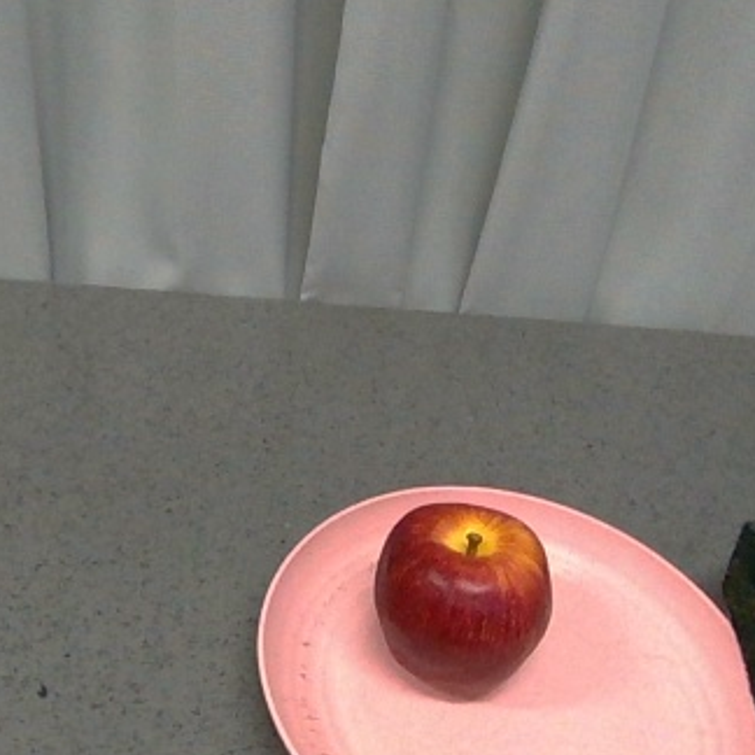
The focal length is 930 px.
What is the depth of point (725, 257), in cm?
70.3
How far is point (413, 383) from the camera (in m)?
0.659
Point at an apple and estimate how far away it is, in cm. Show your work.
Position in the image: (462, 569)
Edge pixels: (463, 504), (463, 695)
Apparent size = 695 - 504 = 191 px
True size ≈ 8.4 cm
Distance from the camera = focal length × true size / apparent size = 930 × 8.4 / 191 = 40.9 cm
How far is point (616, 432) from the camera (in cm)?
62.2
